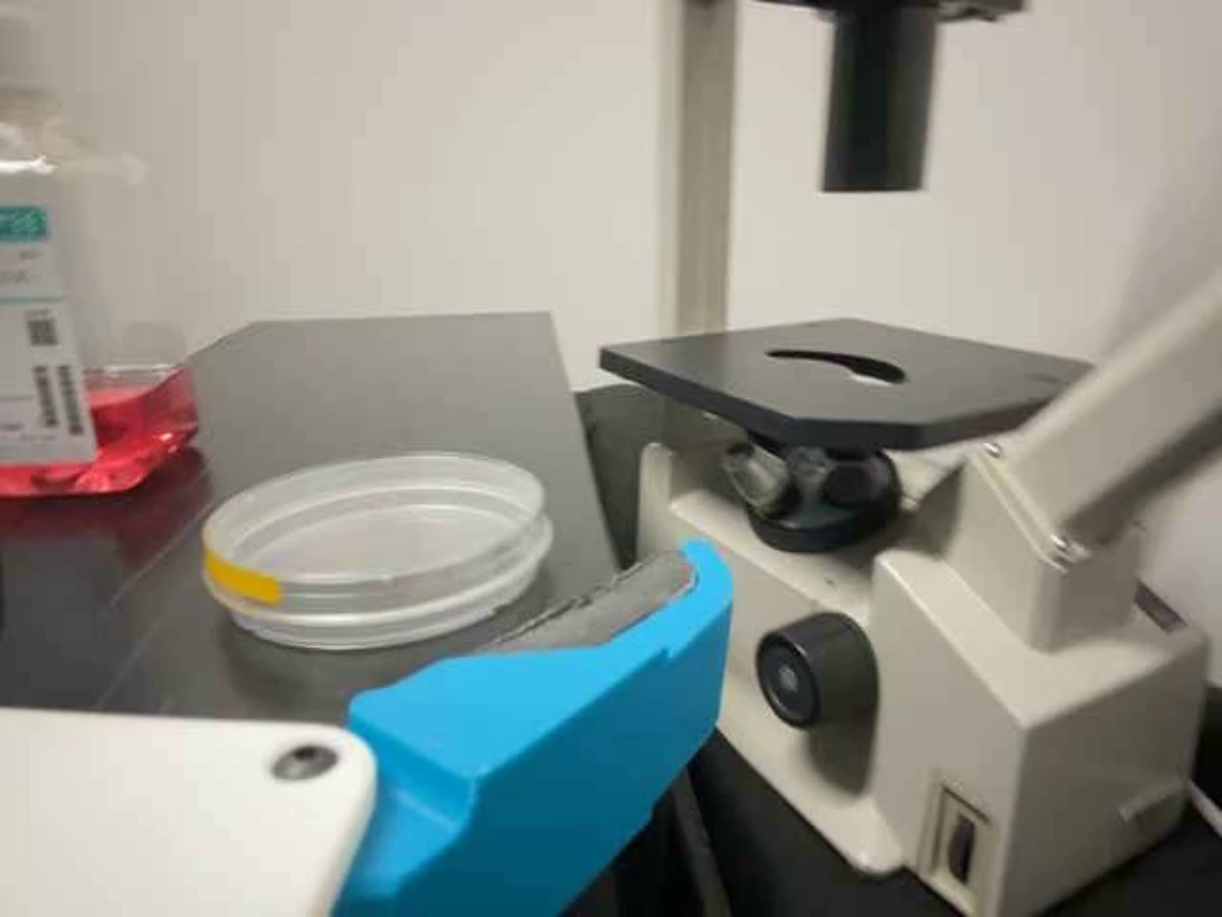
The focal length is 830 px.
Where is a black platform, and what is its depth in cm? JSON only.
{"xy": [846, 383], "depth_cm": 35.7}
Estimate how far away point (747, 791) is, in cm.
38.0
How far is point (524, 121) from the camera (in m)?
1.040
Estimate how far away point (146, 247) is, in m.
0.331
